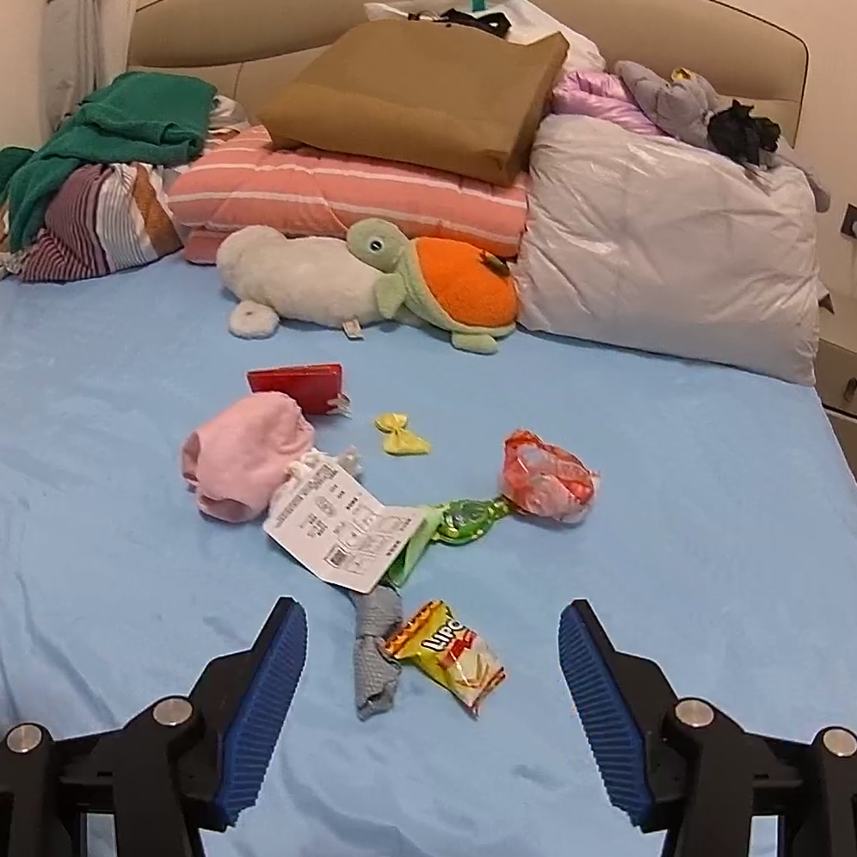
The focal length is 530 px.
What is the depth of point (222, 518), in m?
0.46
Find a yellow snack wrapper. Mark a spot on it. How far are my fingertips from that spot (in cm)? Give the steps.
Where the fingertips would meet: at (436, 623), depth ≈ 12.9 cm
Yellow snack wrapper: at (434, 640), depth ≈ 36.9 cm
Ahead = object depth - fingertip depth = 36.9 - 12.9 = 24.0 cm
Right of the fingertips ≈ 0.1 cm
Down from the fingertips ≈ 8.1 cm
Total distance = sqrt(ahead^2 + right^2 + down^2) = sqrt(24.0^2 + 0.1^2 + 8.1^2) = 25.3 cm
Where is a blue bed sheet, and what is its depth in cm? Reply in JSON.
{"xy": [425, 850], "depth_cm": 28.0}
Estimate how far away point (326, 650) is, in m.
0.39
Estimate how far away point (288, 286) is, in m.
0.65
